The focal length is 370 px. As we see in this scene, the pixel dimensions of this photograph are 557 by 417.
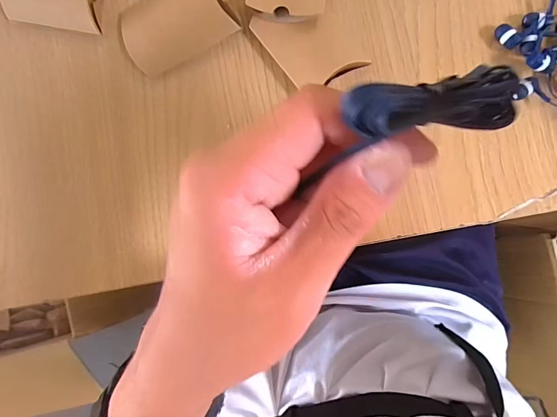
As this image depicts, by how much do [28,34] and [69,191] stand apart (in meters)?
0.133

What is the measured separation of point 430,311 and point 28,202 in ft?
1.451

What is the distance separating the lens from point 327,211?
11.5 cm

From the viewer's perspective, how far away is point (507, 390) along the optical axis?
38.6cm

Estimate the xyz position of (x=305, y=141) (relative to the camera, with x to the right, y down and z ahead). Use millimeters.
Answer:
(9, -21, 115)

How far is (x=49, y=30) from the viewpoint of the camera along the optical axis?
0.298 m

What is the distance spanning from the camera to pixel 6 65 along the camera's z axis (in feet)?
0.986

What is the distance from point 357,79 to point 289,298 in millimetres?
208

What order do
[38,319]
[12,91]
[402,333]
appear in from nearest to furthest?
1. [12,91]
2. [402,333]
3. [38,319]

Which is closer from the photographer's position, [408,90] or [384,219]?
[408,90]

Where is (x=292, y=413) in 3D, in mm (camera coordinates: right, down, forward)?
(14, 189, 351)

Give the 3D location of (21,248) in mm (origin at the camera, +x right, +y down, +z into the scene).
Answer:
(-207, 31, 311)

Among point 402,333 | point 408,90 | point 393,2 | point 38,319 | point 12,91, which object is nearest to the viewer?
point 408,90

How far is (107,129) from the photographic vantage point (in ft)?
0.982

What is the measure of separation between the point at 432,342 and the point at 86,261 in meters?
0.344

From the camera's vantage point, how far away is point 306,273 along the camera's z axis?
0.383ft

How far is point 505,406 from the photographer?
376 millimetres

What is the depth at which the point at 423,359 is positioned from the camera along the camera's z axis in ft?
1.248

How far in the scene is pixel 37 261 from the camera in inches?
12.23

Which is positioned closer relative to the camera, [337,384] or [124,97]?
[124,97]

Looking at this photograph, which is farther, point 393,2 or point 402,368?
point 402,368

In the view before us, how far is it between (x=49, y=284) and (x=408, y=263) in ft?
1.264

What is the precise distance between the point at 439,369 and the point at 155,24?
41.9 centimetres
